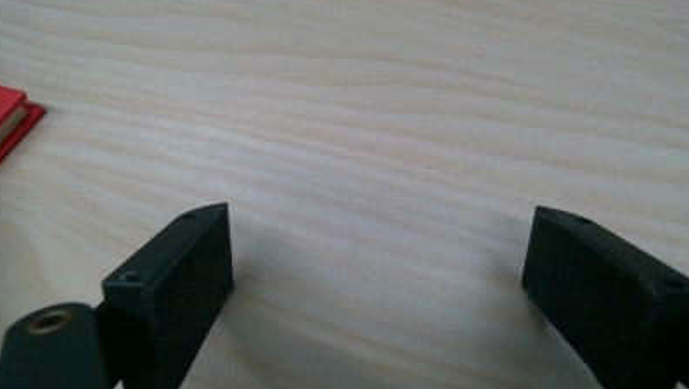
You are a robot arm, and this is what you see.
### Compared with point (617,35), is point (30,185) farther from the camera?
No.

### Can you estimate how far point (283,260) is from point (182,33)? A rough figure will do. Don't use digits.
Eleven centimetres.

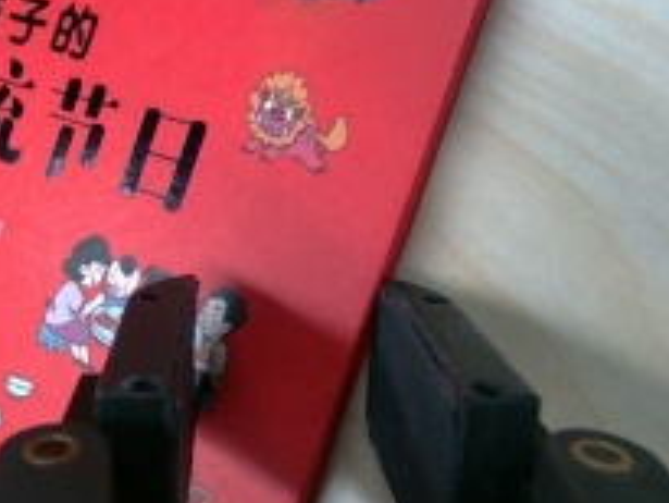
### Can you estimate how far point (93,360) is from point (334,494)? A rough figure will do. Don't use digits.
Four centimetres.

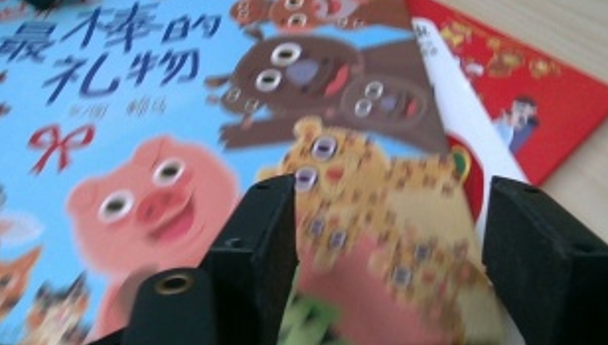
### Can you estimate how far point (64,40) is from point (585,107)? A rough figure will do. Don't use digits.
Twenty-two centimetres.

